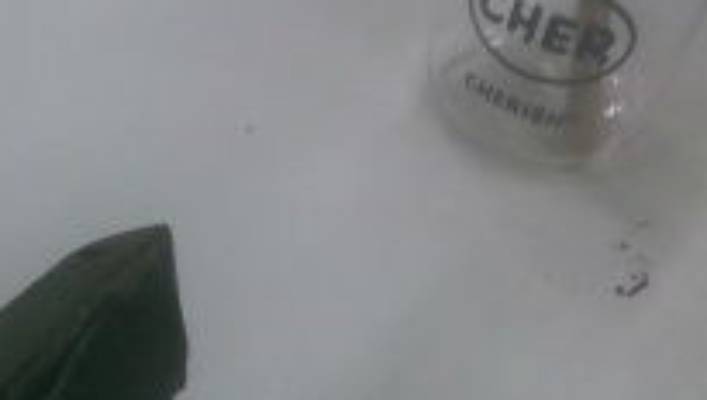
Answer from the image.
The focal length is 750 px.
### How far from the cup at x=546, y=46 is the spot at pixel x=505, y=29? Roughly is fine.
0.01 metres

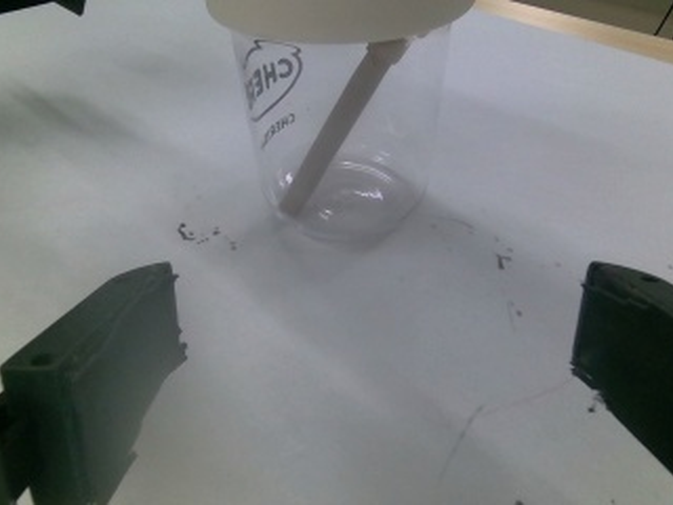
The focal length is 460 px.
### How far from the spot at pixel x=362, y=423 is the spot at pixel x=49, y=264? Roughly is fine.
0.14 metres

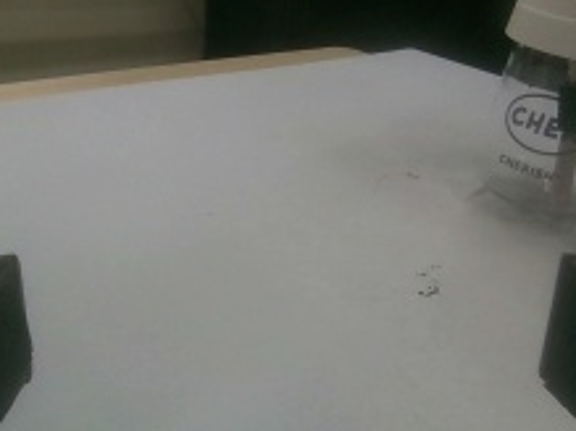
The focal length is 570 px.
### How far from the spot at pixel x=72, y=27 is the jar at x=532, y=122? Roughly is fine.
1.61 metres

